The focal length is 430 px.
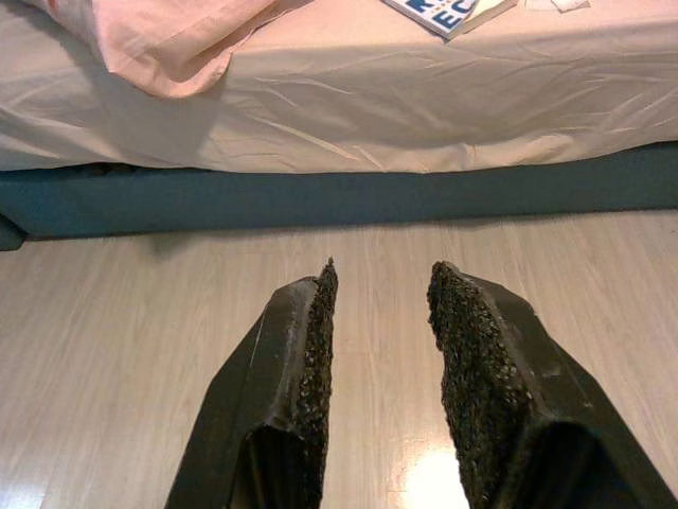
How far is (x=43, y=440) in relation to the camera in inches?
28.43

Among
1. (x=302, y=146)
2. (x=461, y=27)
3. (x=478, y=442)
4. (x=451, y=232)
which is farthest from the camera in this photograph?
(x=451, y=232)

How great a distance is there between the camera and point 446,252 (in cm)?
87.0

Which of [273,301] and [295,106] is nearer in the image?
[273,301]

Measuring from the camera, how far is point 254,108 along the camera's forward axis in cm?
65.8

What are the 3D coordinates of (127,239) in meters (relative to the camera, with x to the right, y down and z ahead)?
(-0.471, -0.020, 0.962)

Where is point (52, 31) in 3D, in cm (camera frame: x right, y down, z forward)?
(-45.5, -34.6, 68.6)

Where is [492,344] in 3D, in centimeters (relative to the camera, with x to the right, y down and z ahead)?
(2.5, 1.6, 7.0)

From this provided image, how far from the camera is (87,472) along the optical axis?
26.99 inches

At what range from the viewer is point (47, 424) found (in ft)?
2.420

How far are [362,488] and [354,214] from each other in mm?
498

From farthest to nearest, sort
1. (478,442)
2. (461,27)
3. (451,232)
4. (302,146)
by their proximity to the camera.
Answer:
(451,232), (302,146), (461,27), (478,442)

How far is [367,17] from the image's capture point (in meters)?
0.621

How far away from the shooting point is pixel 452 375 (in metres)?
0.088

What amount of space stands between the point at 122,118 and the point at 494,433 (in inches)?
28.94

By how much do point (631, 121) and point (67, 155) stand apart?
3.041ft

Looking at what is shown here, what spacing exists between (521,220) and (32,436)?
0.998 meters

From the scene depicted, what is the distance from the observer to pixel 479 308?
0.078 m

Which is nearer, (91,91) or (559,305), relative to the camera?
(91,91)

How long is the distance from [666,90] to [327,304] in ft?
2.489

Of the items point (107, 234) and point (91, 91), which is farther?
point (107, 234)

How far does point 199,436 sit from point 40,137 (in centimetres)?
82.4

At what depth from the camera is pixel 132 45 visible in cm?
51.8
